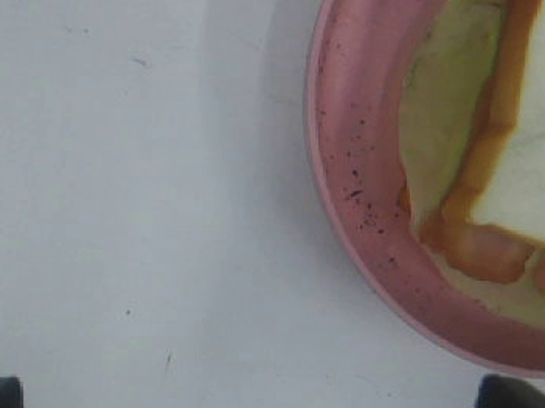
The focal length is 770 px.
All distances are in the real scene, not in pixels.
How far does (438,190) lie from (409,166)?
0.050ft

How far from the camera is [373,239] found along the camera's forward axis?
312mm

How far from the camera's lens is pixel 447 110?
0.30m

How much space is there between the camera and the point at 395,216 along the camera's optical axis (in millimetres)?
315

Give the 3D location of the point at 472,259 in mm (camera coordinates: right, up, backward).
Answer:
(77, -22, -302)

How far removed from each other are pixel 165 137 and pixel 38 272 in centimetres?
7.1

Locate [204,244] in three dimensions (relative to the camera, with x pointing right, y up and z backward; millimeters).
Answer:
(-27, -16, -305)

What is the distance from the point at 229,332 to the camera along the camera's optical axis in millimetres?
307

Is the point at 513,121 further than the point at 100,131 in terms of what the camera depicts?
No

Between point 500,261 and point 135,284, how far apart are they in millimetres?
142

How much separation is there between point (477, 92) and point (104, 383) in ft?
0.59

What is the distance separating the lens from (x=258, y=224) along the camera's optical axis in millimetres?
310

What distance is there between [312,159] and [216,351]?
86 millimetres

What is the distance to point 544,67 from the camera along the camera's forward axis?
0.903ft

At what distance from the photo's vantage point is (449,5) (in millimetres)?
306

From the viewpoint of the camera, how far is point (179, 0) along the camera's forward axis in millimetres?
304

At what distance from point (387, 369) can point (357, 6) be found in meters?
0.15

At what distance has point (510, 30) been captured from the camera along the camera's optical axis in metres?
0.28

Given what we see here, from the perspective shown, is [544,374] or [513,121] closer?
[513,121]

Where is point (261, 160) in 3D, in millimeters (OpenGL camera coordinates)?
(-4, 17, -310)
